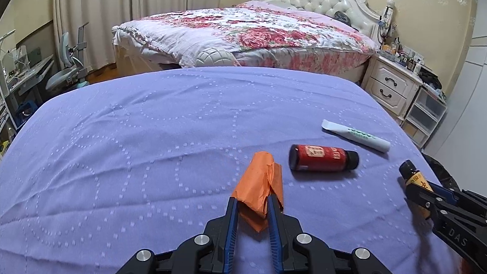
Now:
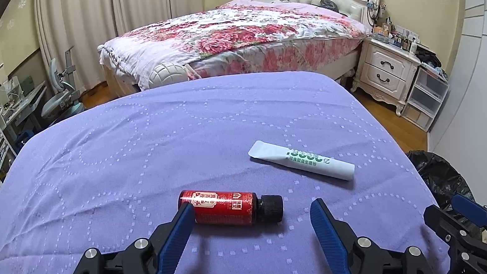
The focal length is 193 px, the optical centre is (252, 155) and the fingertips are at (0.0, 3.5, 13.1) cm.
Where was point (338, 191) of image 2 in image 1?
[380, 158]
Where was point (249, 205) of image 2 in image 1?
[343, 155]
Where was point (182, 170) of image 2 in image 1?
[273, 131]
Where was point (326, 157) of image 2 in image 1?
[372, 135]
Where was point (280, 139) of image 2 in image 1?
[338, 121]
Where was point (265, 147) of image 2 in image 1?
[331, 123]
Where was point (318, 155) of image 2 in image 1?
[367, 133]
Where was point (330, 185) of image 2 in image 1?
[374, 154]
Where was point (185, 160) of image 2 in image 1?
[273, 124]
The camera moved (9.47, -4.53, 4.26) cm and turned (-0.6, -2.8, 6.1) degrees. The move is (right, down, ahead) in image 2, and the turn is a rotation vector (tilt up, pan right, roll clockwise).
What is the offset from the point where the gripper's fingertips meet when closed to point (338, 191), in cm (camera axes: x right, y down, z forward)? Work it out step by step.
In image 1: (380, 158)
Lens distortion: too large to triangulate
Depth ~ 14.9 cm
Right of the camera ~ 7.2 cm
Down from the camera ~ 3.0 cm
From the fingertips = (right, down, depth) - fingertips = (7.2, 3.0, 14.9) - (0.0, 3.5, 13.1) = (7.2, -0.5, 1.8) cm
Would the fingertips close on that exact spot? no
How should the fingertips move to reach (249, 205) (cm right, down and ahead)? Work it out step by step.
In image 1: (343, 155)
Lens distortion: too large to triangulate
Depth ~ 12.1 cm
Right of the camera = (x - centre x) * depth / focal length = (249 - 252) * 12.1 / 193 = -0.2 cm
Down from the camera = (y - centre y) * depth / focal length = (205 - 155) * 12.1 / 193 = 3.1 cm
From the fingertips = (right, down, depth) - fingertips = (-0.2, 3.1, 12.1) - (0.0, 3.5, 13.1) = (-0.2, -0.4, -1.0) cm
Would the fingertips close on that exact spot? yes
